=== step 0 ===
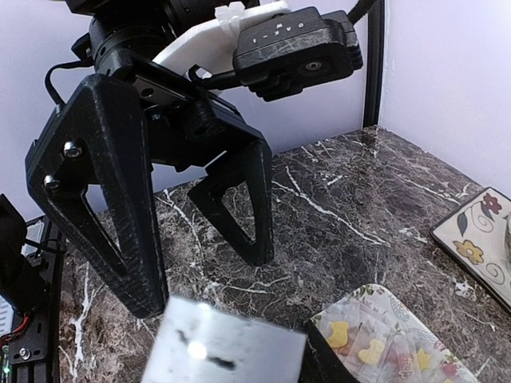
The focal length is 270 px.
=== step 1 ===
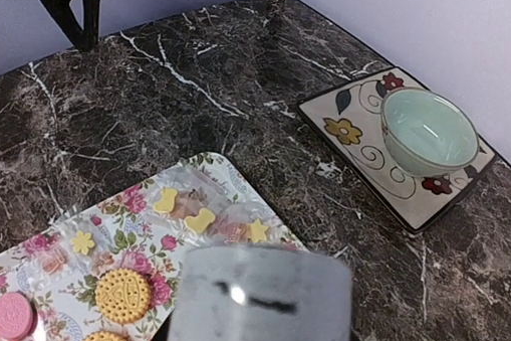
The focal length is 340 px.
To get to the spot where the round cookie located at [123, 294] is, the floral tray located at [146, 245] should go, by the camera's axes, 0.8 centimetres to the left, 3.0 centimetres down and 4.4 centimetres back.
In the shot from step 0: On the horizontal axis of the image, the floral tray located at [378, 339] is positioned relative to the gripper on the right.
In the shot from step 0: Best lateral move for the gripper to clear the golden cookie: left.
